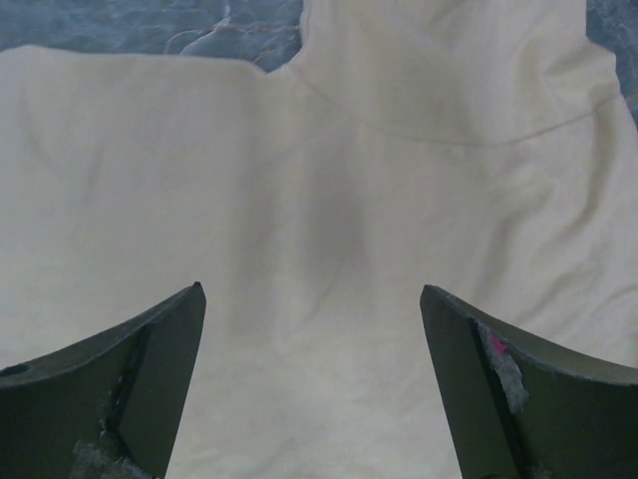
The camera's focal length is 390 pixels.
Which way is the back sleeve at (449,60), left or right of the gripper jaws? right
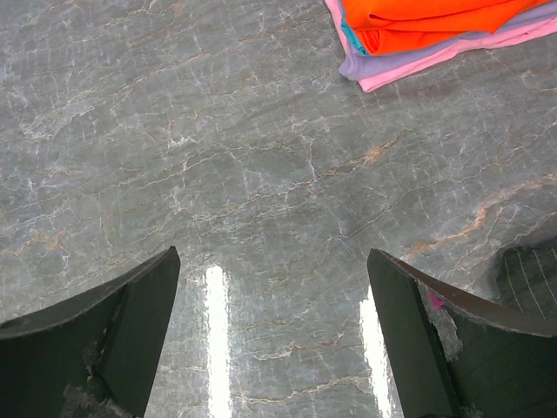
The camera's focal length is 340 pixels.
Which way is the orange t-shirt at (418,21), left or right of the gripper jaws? right
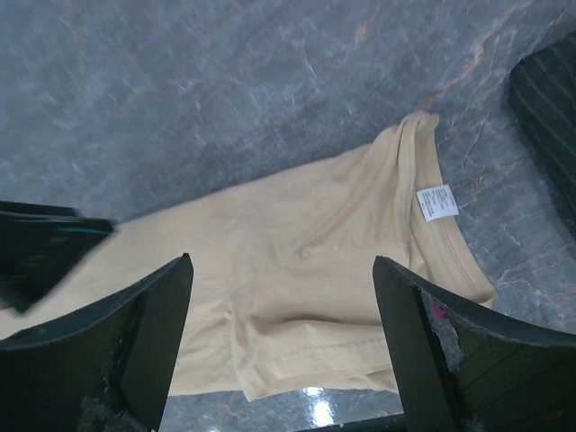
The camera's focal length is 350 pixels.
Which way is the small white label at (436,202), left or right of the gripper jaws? right
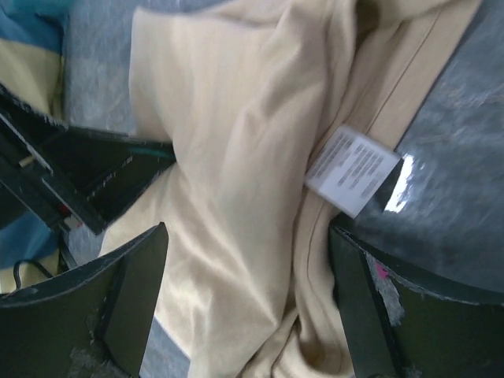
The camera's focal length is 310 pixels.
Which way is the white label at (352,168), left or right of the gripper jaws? right
